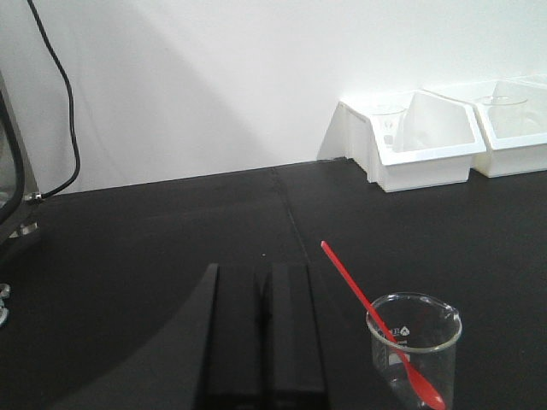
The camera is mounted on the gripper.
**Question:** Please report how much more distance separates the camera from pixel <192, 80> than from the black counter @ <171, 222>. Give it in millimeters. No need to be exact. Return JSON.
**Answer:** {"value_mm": 132}

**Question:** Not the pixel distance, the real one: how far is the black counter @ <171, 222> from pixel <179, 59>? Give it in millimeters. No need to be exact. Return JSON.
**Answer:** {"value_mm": 305}

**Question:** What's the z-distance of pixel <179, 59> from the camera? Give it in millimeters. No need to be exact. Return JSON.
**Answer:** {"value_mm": 755}

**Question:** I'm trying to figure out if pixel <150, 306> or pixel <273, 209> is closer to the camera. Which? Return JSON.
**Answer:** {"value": "pixel <150, 306>"}

